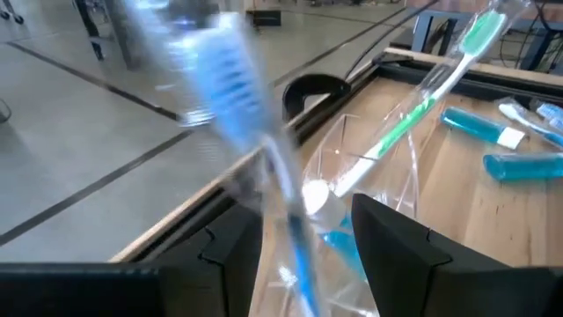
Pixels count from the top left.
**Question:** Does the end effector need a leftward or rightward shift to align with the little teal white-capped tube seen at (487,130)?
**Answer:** That's right.

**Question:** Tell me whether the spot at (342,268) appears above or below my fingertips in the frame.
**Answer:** In the frame, the spot at (342,268) is below the fingertips.

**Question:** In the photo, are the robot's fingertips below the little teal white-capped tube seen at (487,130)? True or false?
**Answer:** True.

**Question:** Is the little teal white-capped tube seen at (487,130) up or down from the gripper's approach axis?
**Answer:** You'd move down.

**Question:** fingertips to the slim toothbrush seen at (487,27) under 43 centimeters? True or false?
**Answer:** true

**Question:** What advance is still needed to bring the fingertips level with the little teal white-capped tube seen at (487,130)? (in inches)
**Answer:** 10 inches from the fingertips.

